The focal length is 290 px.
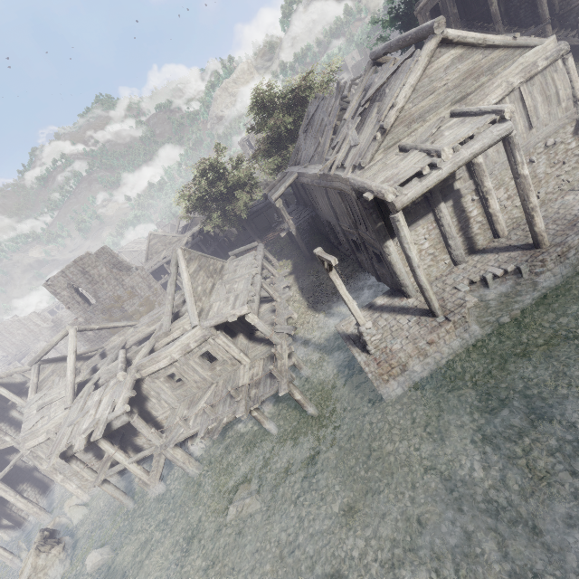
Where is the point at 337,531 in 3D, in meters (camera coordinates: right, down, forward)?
(1.50, 7.51, 8.98)

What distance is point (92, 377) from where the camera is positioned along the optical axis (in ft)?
58.4

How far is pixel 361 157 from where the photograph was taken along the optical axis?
1105 cm

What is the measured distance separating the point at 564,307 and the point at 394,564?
977cm

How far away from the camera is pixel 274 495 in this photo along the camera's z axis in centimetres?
1118

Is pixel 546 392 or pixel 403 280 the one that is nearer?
pixel 546 392

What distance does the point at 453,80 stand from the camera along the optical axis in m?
10.6

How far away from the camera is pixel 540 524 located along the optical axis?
21.6 feet

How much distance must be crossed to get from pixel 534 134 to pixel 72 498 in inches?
1259

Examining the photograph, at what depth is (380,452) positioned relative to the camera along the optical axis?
1004 cm

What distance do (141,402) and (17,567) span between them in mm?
13969

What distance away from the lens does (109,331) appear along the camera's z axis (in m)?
31.0

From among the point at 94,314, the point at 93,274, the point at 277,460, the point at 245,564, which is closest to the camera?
the point at 245,564

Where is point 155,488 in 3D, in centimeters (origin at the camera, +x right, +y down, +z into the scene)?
(-698, 1036, 1503)

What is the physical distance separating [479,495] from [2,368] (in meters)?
71.0

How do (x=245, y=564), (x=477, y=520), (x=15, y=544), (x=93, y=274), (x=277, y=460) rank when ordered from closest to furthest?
(x=477, y=520) → (x=245, y=564) → (x=277, y=460) → (x=15, y=544) → (x=93, y=274)

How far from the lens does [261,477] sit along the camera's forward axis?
12141mm

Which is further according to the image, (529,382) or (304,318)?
(304,318)

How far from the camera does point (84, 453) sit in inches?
677

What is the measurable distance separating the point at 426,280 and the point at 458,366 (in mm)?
3379

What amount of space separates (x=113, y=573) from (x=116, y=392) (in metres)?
7.86

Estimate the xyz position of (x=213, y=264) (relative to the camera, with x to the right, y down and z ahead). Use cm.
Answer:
(-504, -164, 1909)

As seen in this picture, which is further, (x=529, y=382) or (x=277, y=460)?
(x=277, y=460)
